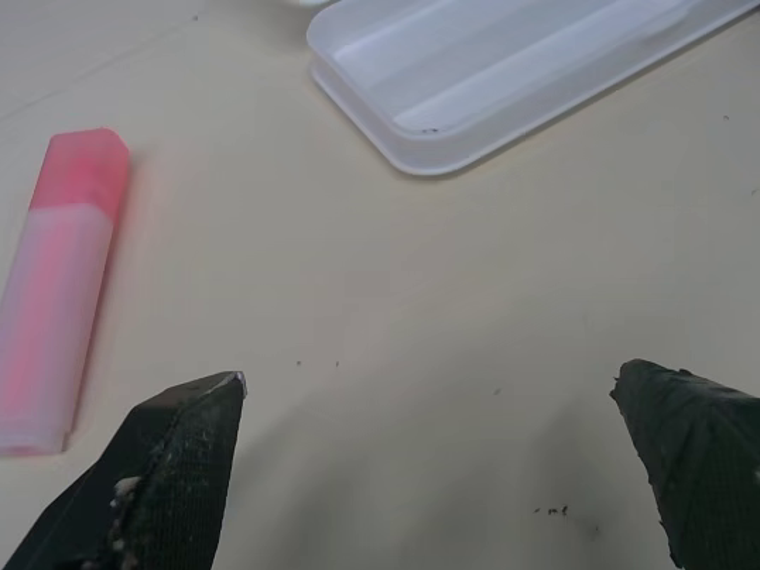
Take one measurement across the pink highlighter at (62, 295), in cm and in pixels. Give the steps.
Real size ~ 2.8 cm
Endpoints: (7, 280), (94, 305)
Apparent size = sqrt((94 - 7)**2 + (305 - 280)**2) = 91 px
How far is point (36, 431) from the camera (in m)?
0.149
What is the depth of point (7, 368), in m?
0.156
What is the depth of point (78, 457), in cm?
15.4
